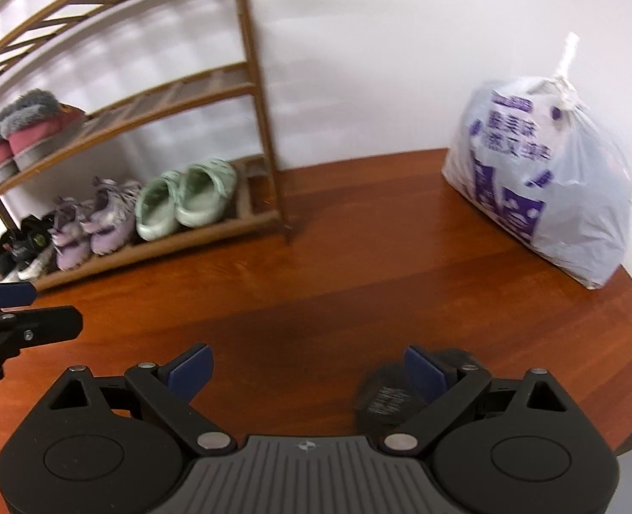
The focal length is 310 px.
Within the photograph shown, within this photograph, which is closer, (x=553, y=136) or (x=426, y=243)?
(x=553, y=136)

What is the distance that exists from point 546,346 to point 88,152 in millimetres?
858

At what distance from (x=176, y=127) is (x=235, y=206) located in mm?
227

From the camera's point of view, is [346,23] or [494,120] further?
[346,23]

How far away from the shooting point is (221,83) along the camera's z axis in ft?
1.259

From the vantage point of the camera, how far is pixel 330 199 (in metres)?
0.569

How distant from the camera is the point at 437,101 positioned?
1.988ft

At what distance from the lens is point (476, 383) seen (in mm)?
76

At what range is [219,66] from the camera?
480 mm

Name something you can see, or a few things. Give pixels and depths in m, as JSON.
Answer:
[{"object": "wooden shoe rack", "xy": [262, 126], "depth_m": 0.360}, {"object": "dark fuzzy shoe", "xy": [387, 398], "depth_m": 0.276}, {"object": "tied white plastic bag", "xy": [545, 177], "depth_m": 0.327}]

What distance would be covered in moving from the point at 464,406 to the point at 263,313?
0.353 m

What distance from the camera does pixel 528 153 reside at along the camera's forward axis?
33.0 cm

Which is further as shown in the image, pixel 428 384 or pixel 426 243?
pixel 426 243

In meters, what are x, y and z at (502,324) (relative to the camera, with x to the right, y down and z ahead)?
(0.241, 0.084, 0.354)

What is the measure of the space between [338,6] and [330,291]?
49.6 cm

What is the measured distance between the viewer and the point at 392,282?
42.1cm

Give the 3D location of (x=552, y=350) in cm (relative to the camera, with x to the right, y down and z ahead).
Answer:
(30.7, 11.5, 31.5)

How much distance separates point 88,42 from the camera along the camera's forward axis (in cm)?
36.5
